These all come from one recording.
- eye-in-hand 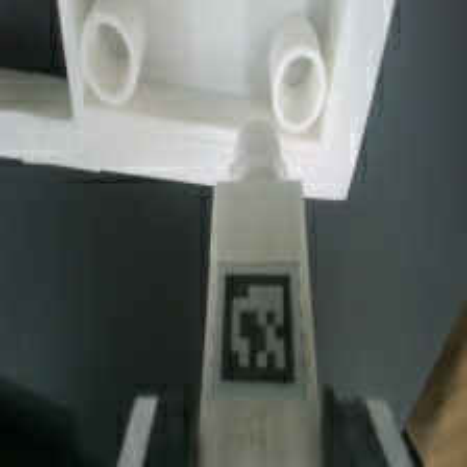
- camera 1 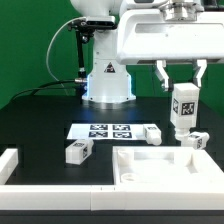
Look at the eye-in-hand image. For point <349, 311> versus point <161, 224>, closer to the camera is point <161, 224>.
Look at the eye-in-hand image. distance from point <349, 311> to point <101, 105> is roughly 24 cm
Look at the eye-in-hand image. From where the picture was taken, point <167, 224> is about 28 cm away.
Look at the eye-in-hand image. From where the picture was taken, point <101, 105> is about 21 cm away.
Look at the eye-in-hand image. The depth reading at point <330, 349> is 34 cm.
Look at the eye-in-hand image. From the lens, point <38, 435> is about 40 cm away.
